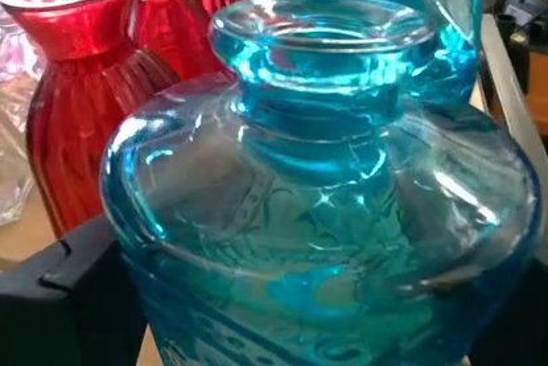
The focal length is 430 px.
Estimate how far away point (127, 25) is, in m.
0.122
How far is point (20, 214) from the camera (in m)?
0.201
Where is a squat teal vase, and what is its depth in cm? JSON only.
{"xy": [318, 222], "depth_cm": 6.3}
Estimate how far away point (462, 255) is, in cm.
6.0
